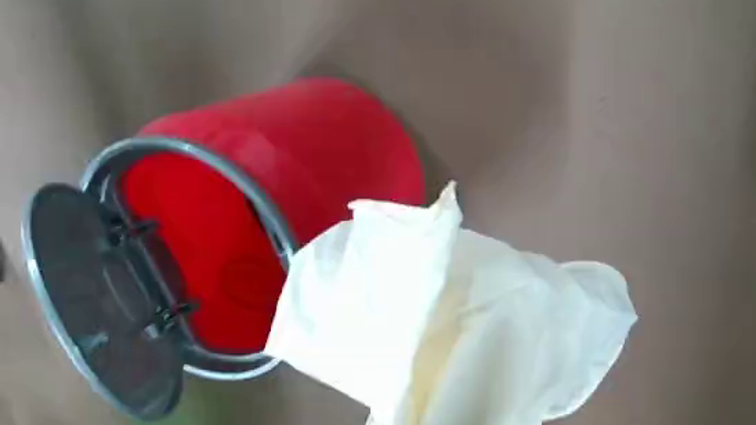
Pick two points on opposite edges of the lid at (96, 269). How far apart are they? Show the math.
Physical size: about 14.3 cm
Opposite edges: (62, 185), (156, 418)
Apparent size = sqrt((156 - 62)^2 + (418 - 185)^2) = 251 px
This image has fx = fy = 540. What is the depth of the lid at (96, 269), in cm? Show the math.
Depth = focal length * physical size / apparent size = 540 * 14.3 / 251 = 30.8 cm
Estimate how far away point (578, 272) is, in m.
0.160
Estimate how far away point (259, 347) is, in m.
0.365
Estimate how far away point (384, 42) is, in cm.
44.1
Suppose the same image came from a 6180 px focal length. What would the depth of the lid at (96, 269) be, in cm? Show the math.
Depth = focal length * physical size / apparent size = 6180 * 14.3 / 251 = 352.1 cm
